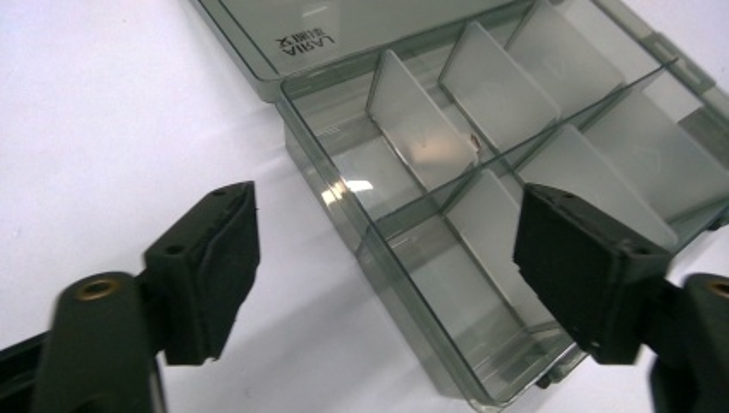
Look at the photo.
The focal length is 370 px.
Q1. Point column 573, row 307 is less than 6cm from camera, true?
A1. No.

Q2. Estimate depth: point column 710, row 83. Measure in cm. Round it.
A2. 19

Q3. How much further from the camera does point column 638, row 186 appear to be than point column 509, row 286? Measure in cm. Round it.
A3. 3

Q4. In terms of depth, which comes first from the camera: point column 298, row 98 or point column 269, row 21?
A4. point column 298, row 98

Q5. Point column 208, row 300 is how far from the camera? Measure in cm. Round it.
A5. 7

